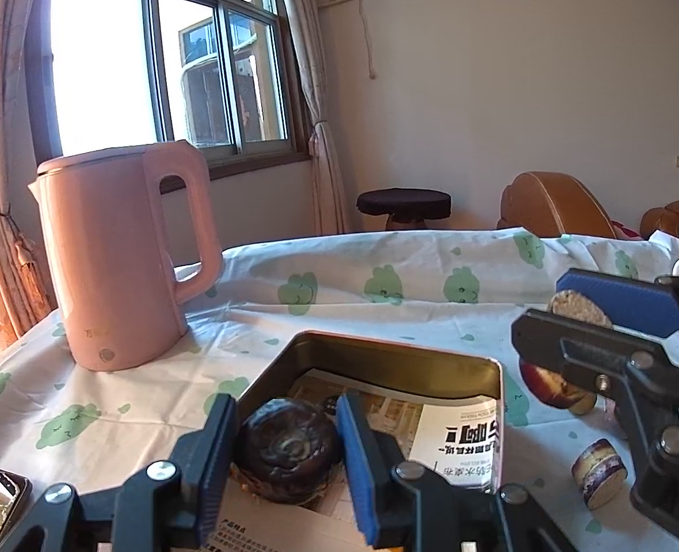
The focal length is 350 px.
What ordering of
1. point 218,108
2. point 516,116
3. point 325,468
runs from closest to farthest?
point 325,468
point 218,108
point 516,116

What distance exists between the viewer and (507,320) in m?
0.34

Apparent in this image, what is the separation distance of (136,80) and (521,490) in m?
1.55

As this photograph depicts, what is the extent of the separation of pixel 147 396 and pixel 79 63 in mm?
1258

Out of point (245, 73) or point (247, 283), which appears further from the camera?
point (245, 73)

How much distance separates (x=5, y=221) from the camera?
20.99 inches

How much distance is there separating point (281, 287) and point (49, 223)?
253 millimetres

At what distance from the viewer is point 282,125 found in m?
2.13

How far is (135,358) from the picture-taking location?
0.952 feet

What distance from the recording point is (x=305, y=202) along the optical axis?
2276 mm

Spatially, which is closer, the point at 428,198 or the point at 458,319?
the point at 458,319

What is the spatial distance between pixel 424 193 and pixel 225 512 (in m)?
2.21

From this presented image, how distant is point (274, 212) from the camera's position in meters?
1.92

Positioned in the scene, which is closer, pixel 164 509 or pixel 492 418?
pixel 164 509

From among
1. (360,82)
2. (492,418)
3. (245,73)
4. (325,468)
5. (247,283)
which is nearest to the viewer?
(325,468)

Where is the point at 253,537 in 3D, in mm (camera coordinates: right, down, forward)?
(-40, 134, 140)

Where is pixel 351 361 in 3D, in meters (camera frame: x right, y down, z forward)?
(0.010, 0.062, 0.253)

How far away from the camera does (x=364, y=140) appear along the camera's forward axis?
95.98 inches

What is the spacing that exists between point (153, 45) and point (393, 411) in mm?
1548

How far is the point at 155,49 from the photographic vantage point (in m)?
1.08

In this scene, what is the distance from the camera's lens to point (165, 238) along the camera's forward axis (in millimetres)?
320

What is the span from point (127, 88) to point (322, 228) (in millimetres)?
1586

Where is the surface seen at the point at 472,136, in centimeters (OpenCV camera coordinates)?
(94.6, -97.4, 219.7)
